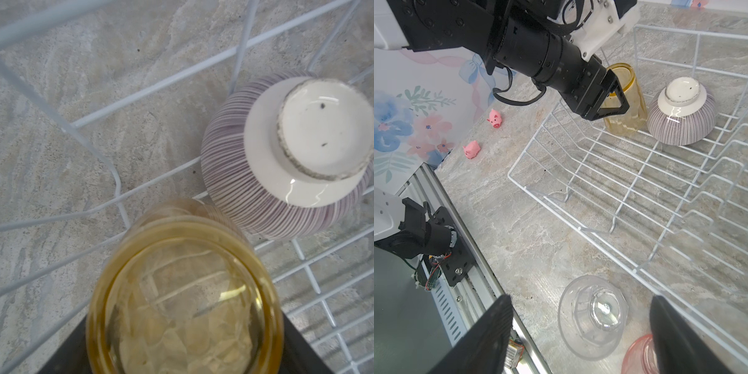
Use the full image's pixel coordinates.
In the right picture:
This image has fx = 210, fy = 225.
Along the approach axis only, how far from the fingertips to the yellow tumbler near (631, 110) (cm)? 31.0 cm.
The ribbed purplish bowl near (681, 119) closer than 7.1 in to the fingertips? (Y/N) N.
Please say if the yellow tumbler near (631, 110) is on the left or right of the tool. Right.
